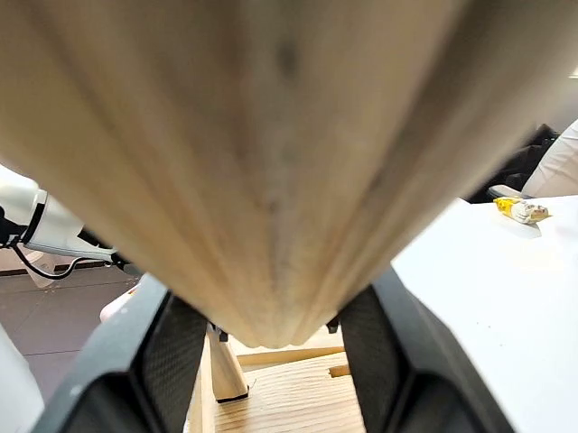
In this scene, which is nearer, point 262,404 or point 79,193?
point 79,193

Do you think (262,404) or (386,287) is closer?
(386,287)

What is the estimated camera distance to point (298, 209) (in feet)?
0.161

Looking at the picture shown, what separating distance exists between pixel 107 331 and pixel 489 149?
84 millimetres

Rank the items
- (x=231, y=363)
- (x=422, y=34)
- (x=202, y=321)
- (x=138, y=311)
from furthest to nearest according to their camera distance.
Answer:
(x=231, y=363) → (x=202, y=321) → (x=138, y=311) → (x=422, y=34)

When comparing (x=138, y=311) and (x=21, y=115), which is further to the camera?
(x=138, y=311)

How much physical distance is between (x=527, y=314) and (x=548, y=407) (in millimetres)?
148

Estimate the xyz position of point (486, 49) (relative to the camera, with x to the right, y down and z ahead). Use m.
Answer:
(0.029, -0.026, 0.039)

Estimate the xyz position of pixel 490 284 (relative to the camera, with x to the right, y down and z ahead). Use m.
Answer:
(0.347, 0.089, 0.461)

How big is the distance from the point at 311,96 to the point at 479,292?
53.0cm

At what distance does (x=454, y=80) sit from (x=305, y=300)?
55mm

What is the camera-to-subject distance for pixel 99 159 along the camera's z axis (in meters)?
0.043

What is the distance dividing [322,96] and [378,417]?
7.0 cm

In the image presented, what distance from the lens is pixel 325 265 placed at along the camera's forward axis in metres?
0.061

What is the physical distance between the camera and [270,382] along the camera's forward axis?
0.321 m

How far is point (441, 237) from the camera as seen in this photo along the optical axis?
23.23 inches

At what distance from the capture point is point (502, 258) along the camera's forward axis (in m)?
0.515

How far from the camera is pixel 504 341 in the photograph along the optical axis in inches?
14.56

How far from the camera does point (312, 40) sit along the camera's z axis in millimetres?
37

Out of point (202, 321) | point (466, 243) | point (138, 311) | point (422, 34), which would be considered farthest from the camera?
point (466, 243)

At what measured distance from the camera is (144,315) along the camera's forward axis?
0.063 m

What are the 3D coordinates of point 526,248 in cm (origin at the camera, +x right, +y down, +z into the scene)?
(47.3, 3.3, 53.6)

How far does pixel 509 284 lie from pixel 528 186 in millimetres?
817
